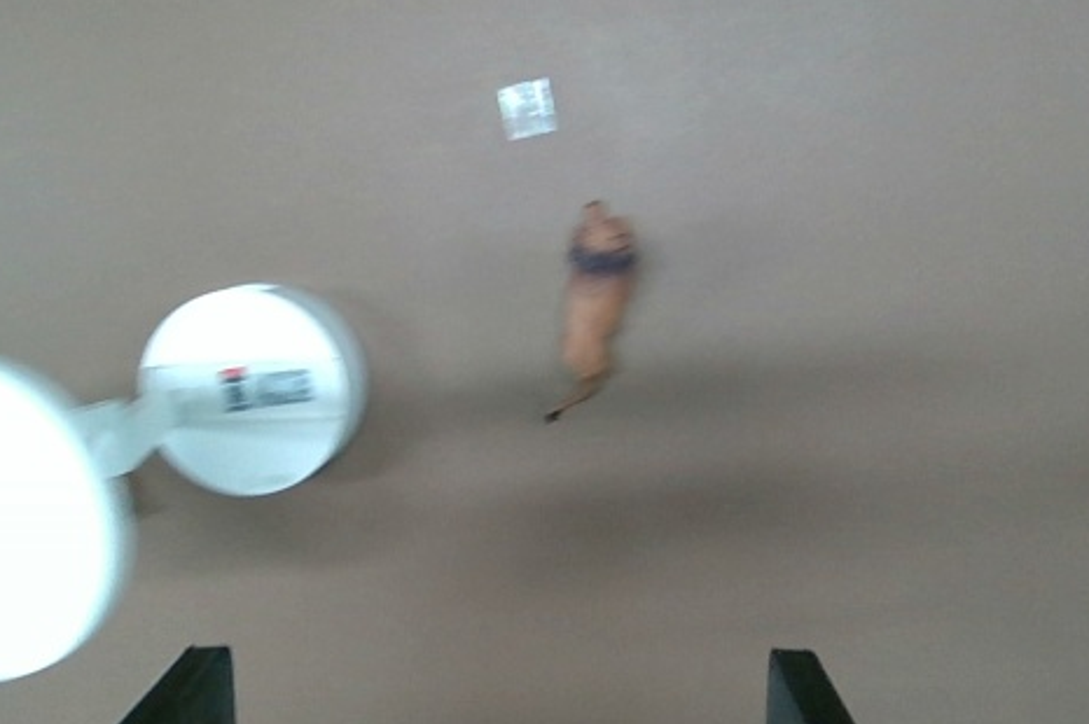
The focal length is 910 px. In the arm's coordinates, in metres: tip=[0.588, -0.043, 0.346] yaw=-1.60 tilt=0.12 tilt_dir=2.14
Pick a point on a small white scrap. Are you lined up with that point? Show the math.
Small white scrap: at (524, 101)
Where the gripper would land: (601, 352)
Offset right in the image ≈ -0.042 m
Offset up in the image ≈ 0.133 m
Image right, in the arm's axes = (cos(yaw), sin(yaw)) = (cos(-1.60), sin(-1.60)) = (-0.029, -1.000)
Image up, in the arm's axes = (-sin(yaw), cos(yaw)) = (1.000, -0.029)
Move = offset right · image right + offset up · image up = -0.042 · (-0.029, -1.000) + 0.133 · (1.000, -0.029) = (0.134, 0.038) m
Target = tip + move = (0.588, -0.043) + (0.134, 0.038) = (0.722, -0.005) m
Length of the move = √(0.134² + 0.038²) = 0.139 m
Lined up (within 0.02 m)? 0.139 ≥ 0.02, so no
